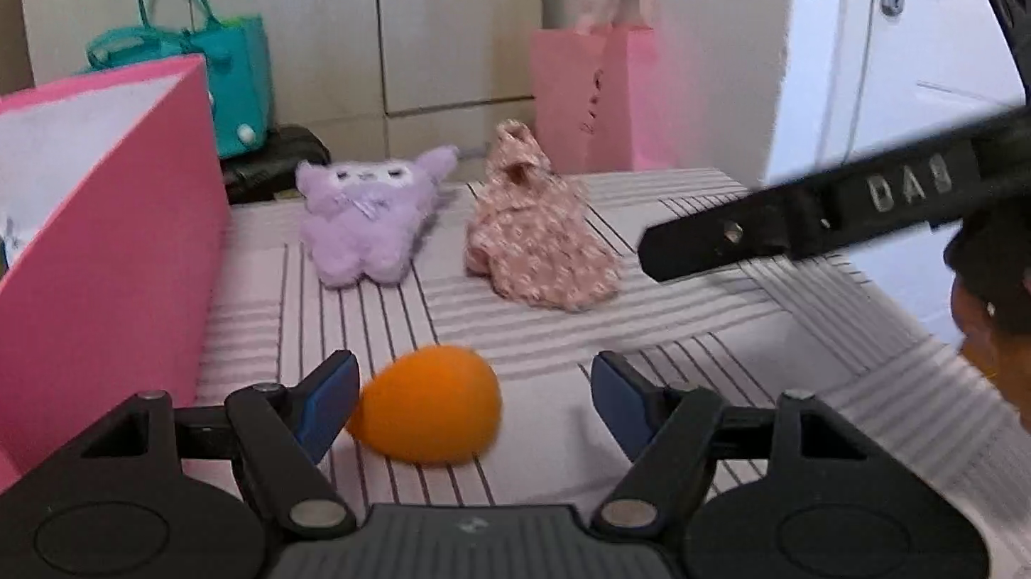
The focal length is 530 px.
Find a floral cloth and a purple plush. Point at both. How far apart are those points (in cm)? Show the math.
Floral cloth: pixel (538, 242), depth: about 25.9 cm
Purple plush: pixel (364, 217), depth: about 26.6 cm
Gap across the image: about 8.8 cm
Depth gap = 26.6 - 25.9 = 0.7 cm
Straight-line distance = sqrt(gap across the image^2 + depth gap^2) = sqrt(8.8^2 + 0.7^2) = 8.8 cm
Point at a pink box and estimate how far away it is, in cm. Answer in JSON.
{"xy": [87, 252], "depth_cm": 11.4}
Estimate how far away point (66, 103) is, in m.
0.266
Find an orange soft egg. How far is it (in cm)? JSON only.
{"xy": [426, 404], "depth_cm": 16.1}
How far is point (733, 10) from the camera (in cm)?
54.8
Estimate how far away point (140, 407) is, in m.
0.083
